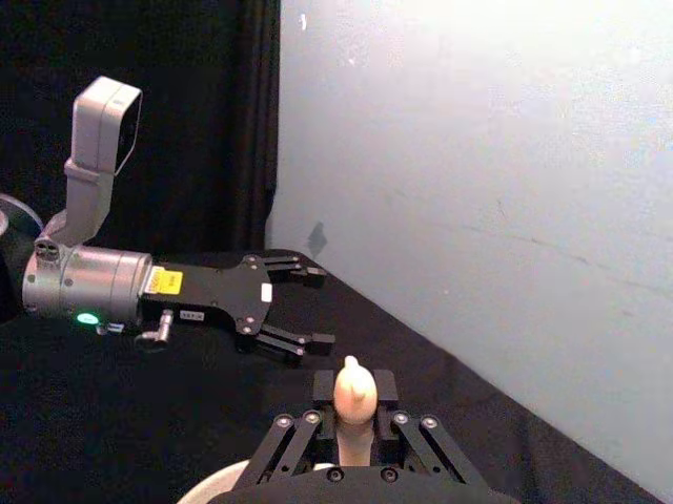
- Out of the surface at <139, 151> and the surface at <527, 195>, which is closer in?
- The surface at <527, 195>
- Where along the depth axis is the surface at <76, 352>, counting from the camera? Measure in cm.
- 44.6 centimeters
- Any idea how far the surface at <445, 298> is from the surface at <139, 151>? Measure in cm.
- 67.3 centimeters
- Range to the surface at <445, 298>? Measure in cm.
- 54.9 centimeters
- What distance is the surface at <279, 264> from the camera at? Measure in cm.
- 37.3 centimeters
